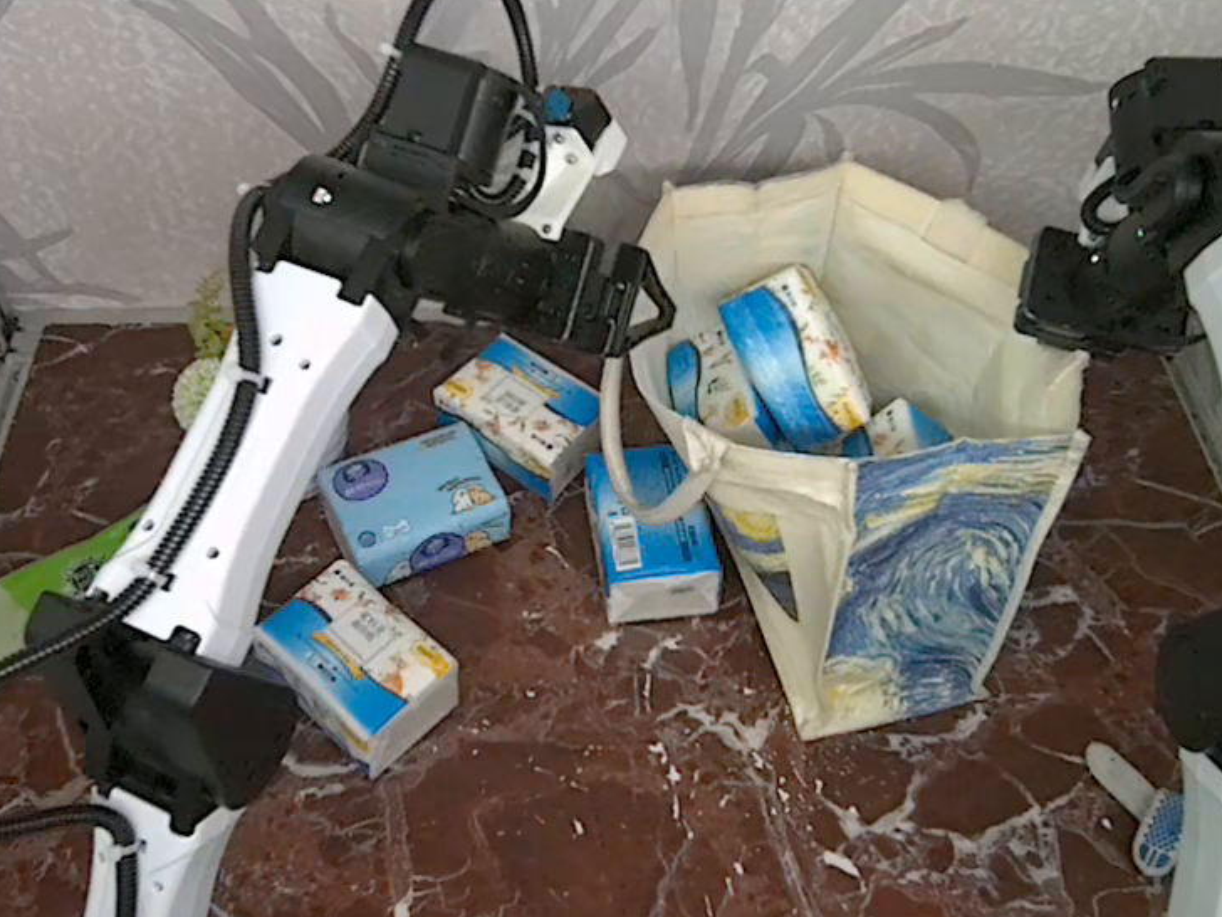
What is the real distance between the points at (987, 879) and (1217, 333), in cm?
45.8
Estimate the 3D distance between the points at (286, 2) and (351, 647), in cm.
52.4
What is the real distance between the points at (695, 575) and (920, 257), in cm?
29.6
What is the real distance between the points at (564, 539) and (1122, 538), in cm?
48.0
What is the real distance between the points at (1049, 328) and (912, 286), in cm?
18.4
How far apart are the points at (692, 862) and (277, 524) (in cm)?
47.4
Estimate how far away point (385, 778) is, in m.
0.929
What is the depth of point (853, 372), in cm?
95.6
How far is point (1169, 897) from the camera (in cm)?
65.6
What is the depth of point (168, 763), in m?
0.575
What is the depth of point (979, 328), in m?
0.912
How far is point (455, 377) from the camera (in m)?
1.096
